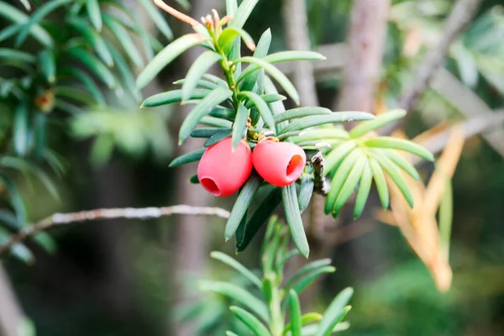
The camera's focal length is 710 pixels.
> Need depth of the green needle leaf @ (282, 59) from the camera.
Roughly 132 millimetres
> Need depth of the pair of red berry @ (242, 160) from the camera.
Roughly 131 millimetres
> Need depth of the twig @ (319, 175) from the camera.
Roughly 143 millimetres
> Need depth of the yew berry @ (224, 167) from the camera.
Roughly 128 millimetres
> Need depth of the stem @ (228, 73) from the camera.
Roughly 135 millimetres
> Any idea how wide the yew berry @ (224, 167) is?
Roughly 9 millimetres
